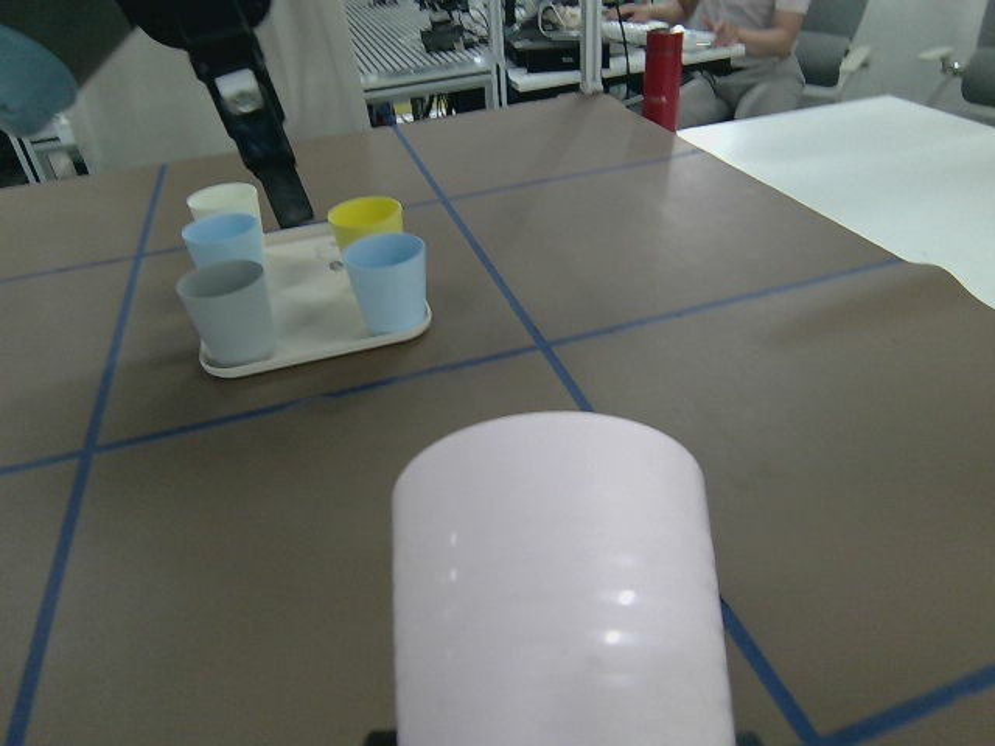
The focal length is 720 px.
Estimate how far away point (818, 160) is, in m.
1.19
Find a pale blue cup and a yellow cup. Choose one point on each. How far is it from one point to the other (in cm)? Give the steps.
Pale blue cup: pixel (384, 263), depth ≈ 66.6 cm
Yellow cup: pixel (364, 216), depth ≈ 73.2 cm
Gap in the image plane ≈ 6.5 cm
Depth gap = 73.2 − 66.6 = 6.6 cm
Distance = √(gap in the image plane² + depth gap²) = √(6.5² + 6.6²) = 9.3 cm
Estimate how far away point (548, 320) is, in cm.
67.7
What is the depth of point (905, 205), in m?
1.04
